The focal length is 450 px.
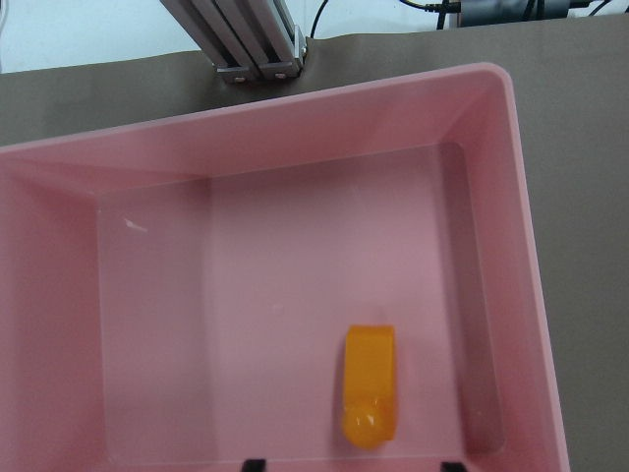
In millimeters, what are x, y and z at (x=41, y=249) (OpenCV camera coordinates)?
(-196, 11, 325)

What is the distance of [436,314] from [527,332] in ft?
0.29

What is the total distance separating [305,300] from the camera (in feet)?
1.13

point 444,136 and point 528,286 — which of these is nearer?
point 528,286

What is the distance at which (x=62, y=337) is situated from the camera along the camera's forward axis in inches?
13.12

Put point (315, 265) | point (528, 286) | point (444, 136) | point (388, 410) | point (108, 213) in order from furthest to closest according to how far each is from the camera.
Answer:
point (108, 213) → point (315, 265) → point (444, 136) → point (388, 410) → point (528, 286)

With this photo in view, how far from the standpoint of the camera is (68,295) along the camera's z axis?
343mm

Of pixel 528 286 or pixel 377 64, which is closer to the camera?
pixel 528 286

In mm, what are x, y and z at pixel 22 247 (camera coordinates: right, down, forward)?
(-200, 9, 309)

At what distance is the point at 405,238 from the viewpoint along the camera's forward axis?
1.097 ft

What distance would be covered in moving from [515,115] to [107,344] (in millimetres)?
340

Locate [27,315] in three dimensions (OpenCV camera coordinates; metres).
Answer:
(-0.195, 0.054, 0.306)

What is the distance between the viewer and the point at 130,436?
35.9 centimetres

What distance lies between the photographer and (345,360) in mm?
309

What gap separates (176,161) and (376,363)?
20.1 cm

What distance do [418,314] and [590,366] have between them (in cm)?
11.7

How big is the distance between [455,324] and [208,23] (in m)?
0.26

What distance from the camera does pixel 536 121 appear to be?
32.7 cm

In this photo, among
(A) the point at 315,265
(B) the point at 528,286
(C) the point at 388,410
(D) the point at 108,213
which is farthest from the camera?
(D) the point at 108,213

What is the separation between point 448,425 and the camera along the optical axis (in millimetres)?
317

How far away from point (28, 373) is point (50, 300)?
0.05 metres

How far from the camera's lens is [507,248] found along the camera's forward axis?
0.26m
